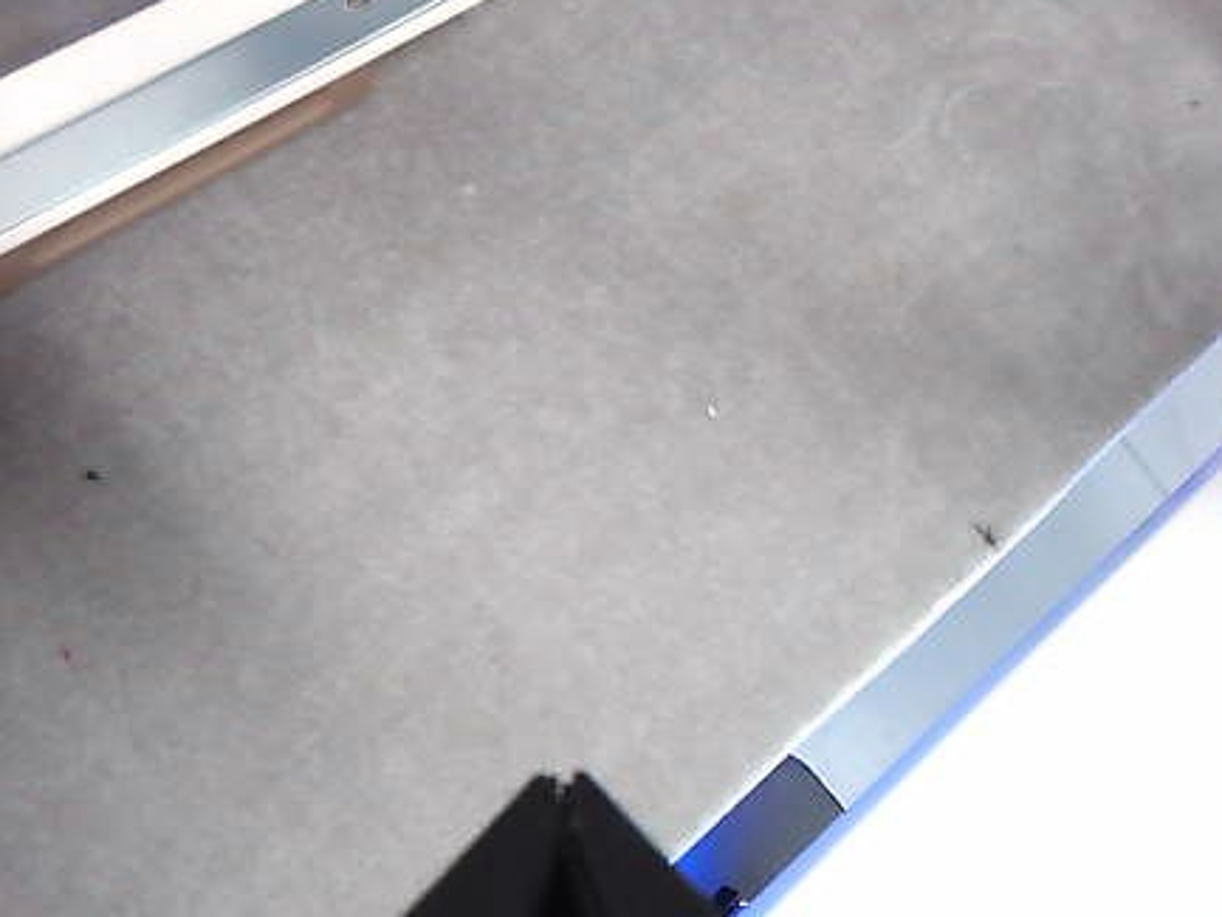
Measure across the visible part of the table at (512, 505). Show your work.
True span ≈ 23.8 cm
Edge pixels: (300, 139), (696, 823)
Span in pixels = √((696 − 300)² + (823 − 139)²) = 790 px
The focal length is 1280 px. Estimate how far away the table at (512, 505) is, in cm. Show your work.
Depth = focal length × true span ÷ span in pixels = 1280 × 23.8 ÷ 790 = 38.6 cm
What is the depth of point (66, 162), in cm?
32.5
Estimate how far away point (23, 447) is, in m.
0.349
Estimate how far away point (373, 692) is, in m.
0.355
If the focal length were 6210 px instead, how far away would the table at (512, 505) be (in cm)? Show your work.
Depth = focal length × true span ÷ span in pixels = 6210 × 23.8 ÷ 790 = 187.1 cm
